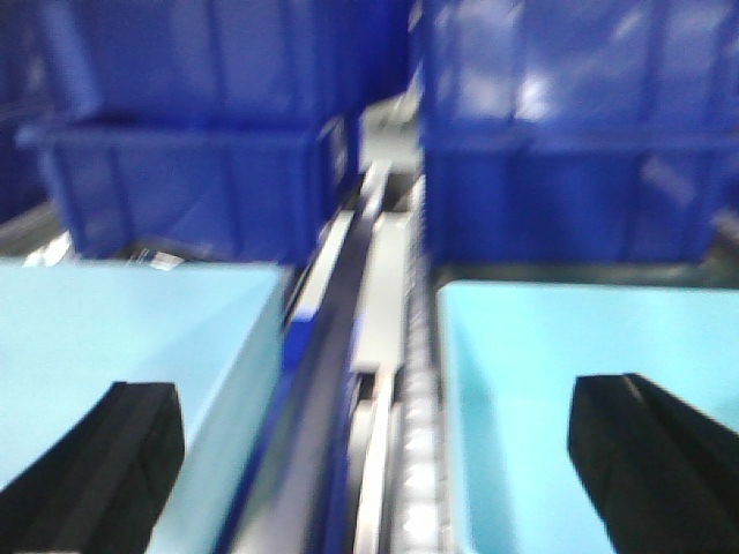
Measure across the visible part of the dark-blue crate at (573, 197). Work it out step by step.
True size ≈ 31.6 cm
Opposite edges: (426, 197), (722, 197)
Size in the image = 722 - 426 = 296 px
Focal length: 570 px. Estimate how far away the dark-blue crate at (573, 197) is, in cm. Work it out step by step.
Depth = focal length × true size / size in the image = 570 × 31.6 / 296 = 60.9 cm
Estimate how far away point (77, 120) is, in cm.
69.8
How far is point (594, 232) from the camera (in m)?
0.651
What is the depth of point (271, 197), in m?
0.662
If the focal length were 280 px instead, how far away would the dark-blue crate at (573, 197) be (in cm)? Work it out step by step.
Depth = focal length × true size / size in the image = 280 × 31.6 / 296 = 29.9 cm
